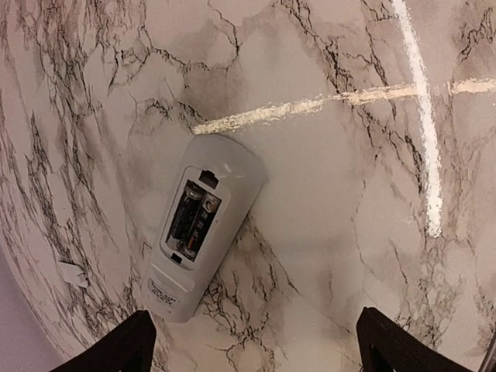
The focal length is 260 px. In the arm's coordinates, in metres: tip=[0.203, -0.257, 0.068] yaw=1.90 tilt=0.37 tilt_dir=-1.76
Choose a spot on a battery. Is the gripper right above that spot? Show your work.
Battery: pixel (204, 220)
Going straight down, the gripper lands at: (288, 258)
Error right in the image ≈ -0.040 m
Error up in the image ≈ 0.027 m
Image right, in the arm's axes = (cos(yaw), sin(yaw)) = (cos(1.90), sin(1.90)) = (-0.323, 0.946)
Image up, in the arm's axes = (-sin(yaw), cos(yaw)) = (-0.946, -0.323)
Move = error right · image right + error up · image up = -0.040 · (-0.323, 0.946) + 0.027 · (-0.946, -0.323) = (-0.013, -0.047) m
Goal = tip + move = (0.203, -0.257) + (-0.013, -0.047) = (0.190, -0.304) m
Length of the move = √((-0.013)² + (-0.047)²) = 0.049 m
Lined up (within 0.02 m)? 0.049 ≥ 0.02, so no
